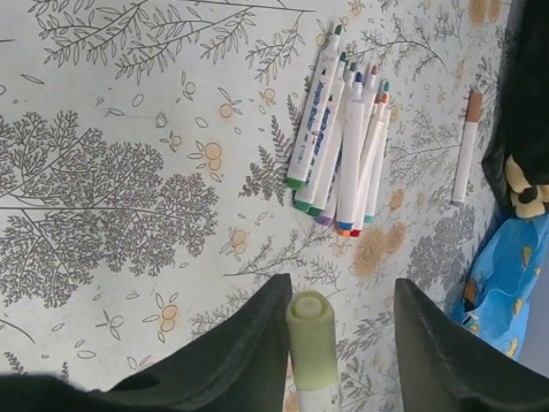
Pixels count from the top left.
nearest pick (point (435,349), point (149,207)): point (435,349)
closer to viewer point (343,198) vs point (61,176): point (61,176)
depth at point (103,75) (centimeters): 24
distance camera to point (410,329) (centimeters): 11
